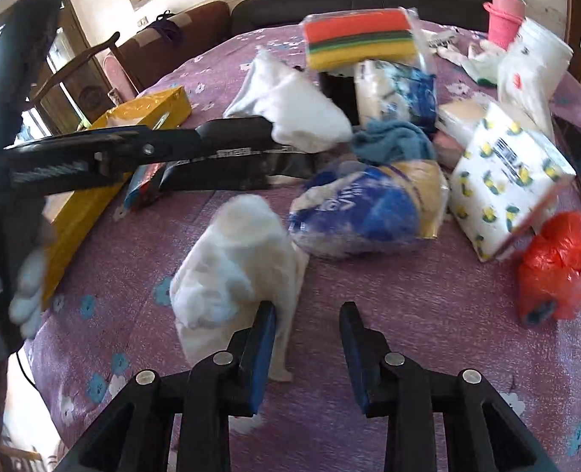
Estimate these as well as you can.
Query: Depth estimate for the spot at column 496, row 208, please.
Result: About 10.3 centimeters
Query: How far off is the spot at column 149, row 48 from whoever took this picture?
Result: About 100.0 centimeters
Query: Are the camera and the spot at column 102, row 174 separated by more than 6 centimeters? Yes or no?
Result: Yes
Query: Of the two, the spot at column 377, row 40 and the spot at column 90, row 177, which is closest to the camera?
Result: The spot at column 90, row 177
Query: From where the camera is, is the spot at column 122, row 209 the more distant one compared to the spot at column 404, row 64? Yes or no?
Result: Yes
